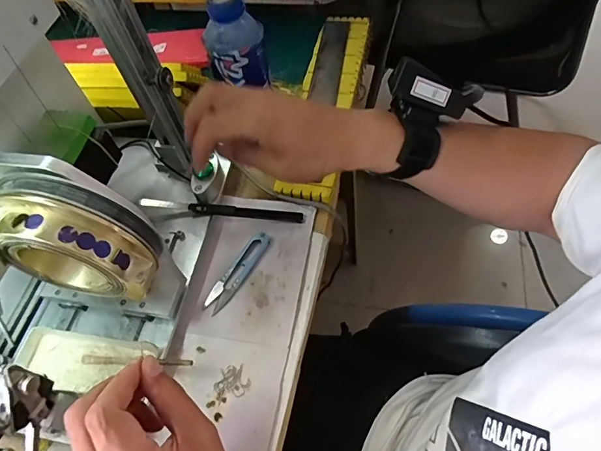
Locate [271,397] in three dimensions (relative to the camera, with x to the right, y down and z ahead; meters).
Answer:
(-0.026, 0.156, 0.382)

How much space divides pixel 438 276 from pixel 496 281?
0.141 m

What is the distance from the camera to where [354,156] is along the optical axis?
1.214 feet

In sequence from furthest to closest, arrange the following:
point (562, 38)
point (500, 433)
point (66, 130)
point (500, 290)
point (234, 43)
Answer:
point (500, 290) → point (562, 38) → point (234, 43) → point (66, 130) → point (500, 433)

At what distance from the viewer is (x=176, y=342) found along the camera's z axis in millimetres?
417

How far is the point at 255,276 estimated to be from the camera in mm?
445

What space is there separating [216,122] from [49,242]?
159 mm

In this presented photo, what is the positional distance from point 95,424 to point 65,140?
26.0 centimetres

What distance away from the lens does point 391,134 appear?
1.228 feet

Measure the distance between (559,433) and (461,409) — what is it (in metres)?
0.123

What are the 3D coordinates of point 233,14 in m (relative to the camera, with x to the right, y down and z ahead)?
(-0.072, -0.227, 0.454)

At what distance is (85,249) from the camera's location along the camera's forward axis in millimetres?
277

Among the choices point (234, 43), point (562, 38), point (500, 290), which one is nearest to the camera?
point (234, 43)

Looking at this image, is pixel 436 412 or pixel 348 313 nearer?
pixel 436 412

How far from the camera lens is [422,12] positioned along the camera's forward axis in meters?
0.822

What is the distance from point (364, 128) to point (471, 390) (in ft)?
0.828

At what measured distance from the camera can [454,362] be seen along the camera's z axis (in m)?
0.499

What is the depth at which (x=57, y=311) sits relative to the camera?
419 millimetres

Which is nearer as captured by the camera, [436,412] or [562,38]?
[436,412]

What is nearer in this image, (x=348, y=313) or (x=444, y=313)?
(x=444, y=313)

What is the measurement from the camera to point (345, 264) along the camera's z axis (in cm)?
112.1

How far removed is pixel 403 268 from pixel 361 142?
0.795 meters

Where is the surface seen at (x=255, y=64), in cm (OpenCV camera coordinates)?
(-5.3, -18.8, 49.1)
